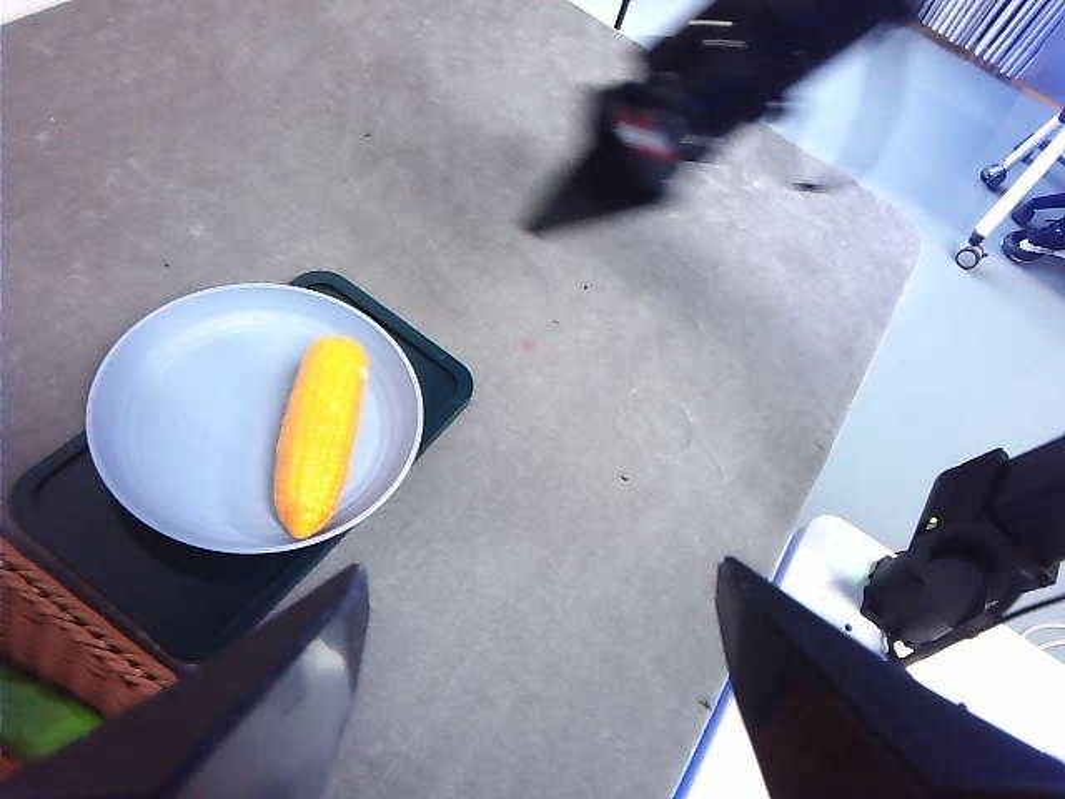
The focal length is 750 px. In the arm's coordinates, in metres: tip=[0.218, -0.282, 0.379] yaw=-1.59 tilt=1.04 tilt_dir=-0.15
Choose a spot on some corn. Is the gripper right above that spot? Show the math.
Corn: at (320, 433)
Going straight down, the gripper lands: below the image
Gap right in the image ≈ -0.082 m
Gap up in the image ≈ 0.229 m
Image right, in the arm's axes = (cos(yaw), sin(yaw)) = (cos(-1.59), sin(-1.59)) = (-0.019, -1.000)
Image up, in the arm's axes = (-sin(yaw), cos(yaw)) = (1.000, -0.019)
Move = gap right × image right + gap up × image up = -0.082 × (-0.019, -1.000) + 0.229 × (1.000, -0.019) = (0.231, 0.078) m
New position = tip + move = (0.218, -0.282) + (0.231, 0.078) = (0.449, -0.204) m
Length of the move = √(0.231² + 0.078²) = 0.244 m
Lined up (within 0.02 m)? 0.244 ≥ 0.02, so no
